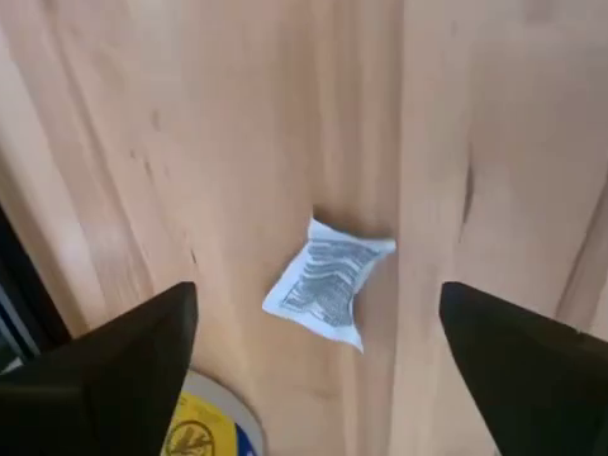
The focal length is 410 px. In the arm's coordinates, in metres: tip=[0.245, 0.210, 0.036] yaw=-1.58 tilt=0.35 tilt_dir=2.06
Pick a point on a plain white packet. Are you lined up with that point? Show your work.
Plain white packet: at (309, 298)
Going straight down, the gripper lands at: (354, 222)
Error right in the image ≈ -0.016 m
Error up in the image ≈ -0.037 m
Image right, in the arm's axes = (cos(yaw), sin(yaw)) = (cos(-1.58), sin(-1.58)) = (-0.009, -1.000)
Image up, in the arm's axes = (-sin(yaw), cos(yaw)) = (1.000, -0.009)
Move = error right * image right + error up * image up = -0.016 * (-0.009, -1.000) + (-0.037) * (1.000, -0.009) = (-0.037, 0.016) m
Target = tip + move = (0.245, 0.210) + (-0.037, 0.016) = (0.208, 0.226) m
Length of the move = sqrt((-0.037)^2 + 0.016^2) = 0.040 m
Lined up (within 0.02 m)? 0.040 >= 0.02, so no
